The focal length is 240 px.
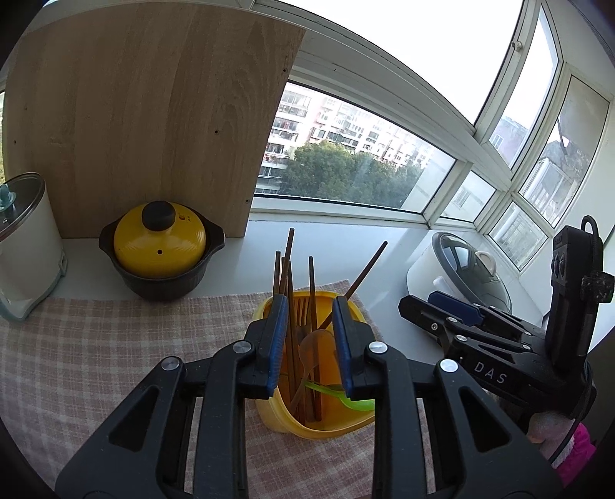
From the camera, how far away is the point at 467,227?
122.1cm

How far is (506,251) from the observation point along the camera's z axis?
1.187 metres

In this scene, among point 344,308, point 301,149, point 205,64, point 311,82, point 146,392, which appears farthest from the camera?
point 301,149

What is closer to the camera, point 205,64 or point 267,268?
point 205,64

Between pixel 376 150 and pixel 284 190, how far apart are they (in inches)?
11.08

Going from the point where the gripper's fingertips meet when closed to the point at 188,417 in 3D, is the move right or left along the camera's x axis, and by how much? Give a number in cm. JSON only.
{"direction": "left", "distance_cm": 3.9}

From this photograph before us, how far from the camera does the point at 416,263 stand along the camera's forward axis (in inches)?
20.18

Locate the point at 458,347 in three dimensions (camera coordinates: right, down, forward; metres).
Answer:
(0.083, 0.058, 0.102)

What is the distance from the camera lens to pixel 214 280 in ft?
1.222

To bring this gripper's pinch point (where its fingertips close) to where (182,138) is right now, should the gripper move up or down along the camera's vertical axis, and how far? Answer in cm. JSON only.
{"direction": "up", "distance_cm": 19.4}

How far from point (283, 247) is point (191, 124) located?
0.307 m

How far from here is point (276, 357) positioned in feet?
0.251

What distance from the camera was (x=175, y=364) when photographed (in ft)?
0.204

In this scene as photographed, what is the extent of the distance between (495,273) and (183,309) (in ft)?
1.992

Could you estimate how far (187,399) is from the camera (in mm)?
59

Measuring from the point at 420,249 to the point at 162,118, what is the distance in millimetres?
786

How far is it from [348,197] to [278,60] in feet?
1.550

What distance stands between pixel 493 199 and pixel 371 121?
119.4 centimetres

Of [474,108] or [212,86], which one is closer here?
[212,86]

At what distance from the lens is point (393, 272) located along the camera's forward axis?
575 millimetres

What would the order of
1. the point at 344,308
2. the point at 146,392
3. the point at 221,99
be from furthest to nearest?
the point at 221,99 → the point at 344,308 → the point at 146,392

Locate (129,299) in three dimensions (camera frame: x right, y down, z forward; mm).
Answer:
(-268, 87, 273)

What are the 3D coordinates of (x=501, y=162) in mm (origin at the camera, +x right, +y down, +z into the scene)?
(949, -393, 822)

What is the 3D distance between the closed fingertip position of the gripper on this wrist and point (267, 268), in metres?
0.318

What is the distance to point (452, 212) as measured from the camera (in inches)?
42.75

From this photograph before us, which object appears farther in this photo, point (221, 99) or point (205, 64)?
point (221, 99)

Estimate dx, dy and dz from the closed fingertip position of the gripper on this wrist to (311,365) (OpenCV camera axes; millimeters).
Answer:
(4, 100, 104)
